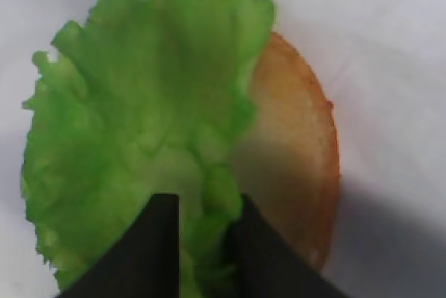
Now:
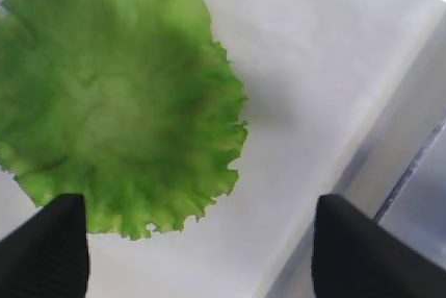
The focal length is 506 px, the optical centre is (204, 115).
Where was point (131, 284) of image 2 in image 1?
out of view
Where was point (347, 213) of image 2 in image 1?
on the gripper
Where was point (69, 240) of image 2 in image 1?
on the gripper
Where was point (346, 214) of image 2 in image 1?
on the gripper
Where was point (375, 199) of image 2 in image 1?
out of view
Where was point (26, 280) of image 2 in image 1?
on the gripper
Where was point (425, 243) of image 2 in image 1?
out of view
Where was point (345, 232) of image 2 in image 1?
on the gripper
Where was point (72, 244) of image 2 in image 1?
on the gripper
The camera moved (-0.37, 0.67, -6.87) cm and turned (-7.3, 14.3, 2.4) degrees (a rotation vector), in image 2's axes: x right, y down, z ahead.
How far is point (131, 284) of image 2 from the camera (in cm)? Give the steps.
Same point in image 1: out of view, so can't triangulate
Estimated depth ≈ 24.7 cm
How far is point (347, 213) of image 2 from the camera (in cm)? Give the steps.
Same point in image 1: it moves with the camera, so can't triangulate
Estimated depth ≈ 10.6 cm
